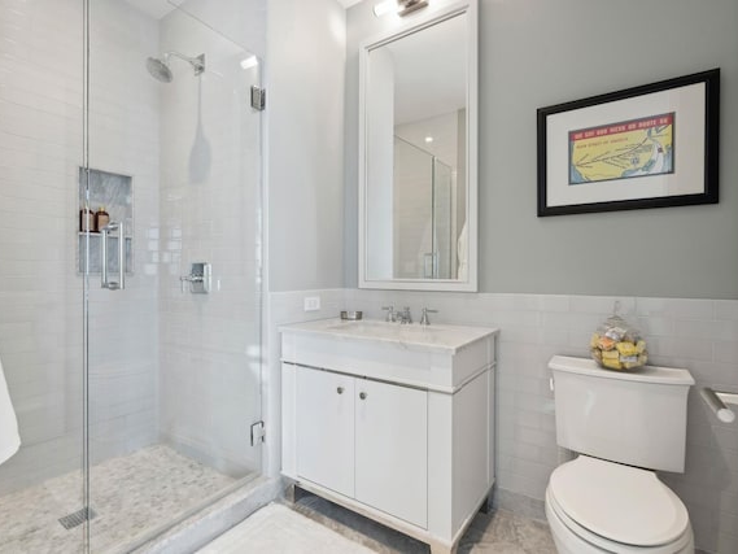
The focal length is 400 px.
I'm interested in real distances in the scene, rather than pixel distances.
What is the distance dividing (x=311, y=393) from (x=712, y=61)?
2.13 m

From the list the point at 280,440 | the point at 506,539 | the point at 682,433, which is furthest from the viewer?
the point at 280,440

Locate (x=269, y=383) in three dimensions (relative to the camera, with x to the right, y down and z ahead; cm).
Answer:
(-51, 54, 202)

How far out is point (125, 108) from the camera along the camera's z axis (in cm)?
213

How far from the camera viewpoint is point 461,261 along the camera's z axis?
207cm

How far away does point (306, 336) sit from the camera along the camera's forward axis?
1.94 metres

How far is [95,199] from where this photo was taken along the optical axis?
2030 millimetres

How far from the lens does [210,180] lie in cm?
218

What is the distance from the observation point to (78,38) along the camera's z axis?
202cm

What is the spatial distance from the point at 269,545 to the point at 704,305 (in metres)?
2.00

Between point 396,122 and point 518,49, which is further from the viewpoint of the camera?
point 396,122

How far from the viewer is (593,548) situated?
1119 mm

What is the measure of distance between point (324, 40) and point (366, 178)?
2.73ft

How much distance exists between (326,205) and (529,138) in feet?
3.74

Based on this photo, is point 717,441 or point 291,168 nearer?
point 717,441

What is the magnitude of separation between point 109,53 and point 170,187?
28.2 inches

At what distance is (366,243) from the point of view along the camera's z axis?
2415mm

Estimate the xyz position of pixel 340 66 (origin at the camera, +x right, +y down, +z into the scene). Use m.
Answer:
(-0.18, -1.30, 2.46)

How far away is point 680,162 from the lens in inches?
62.7

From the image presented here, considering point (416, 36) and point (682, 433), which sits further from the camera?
point (416, 36)

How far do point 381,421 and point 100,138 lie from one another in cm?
207

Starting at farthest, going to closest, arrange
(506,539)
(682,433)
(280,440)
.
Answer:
(280,440) → (506,539) → (682,433)

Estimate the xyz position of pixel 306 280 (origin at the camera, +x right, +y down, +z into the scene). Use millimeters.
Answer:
(-355, 22, 2241)
